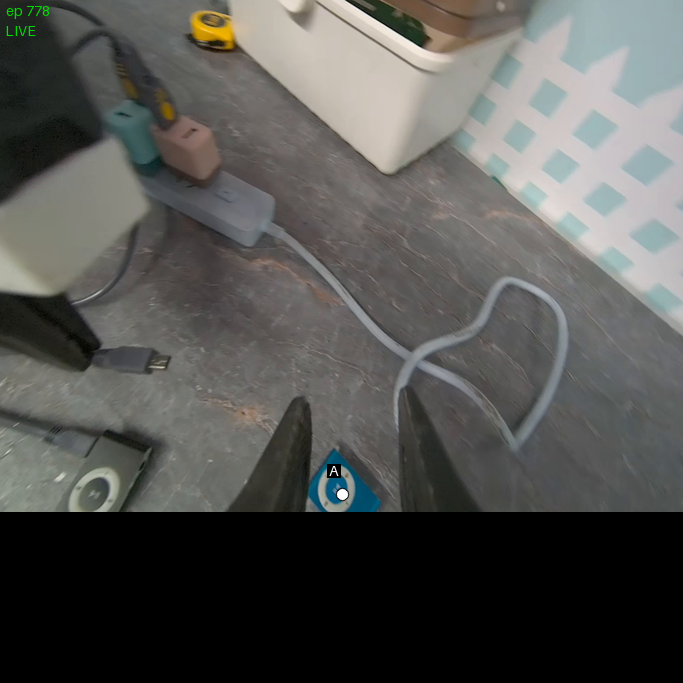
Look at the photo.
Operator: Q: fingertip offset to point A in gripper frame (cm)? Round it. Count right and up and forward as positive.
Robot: (0, -12, 4)
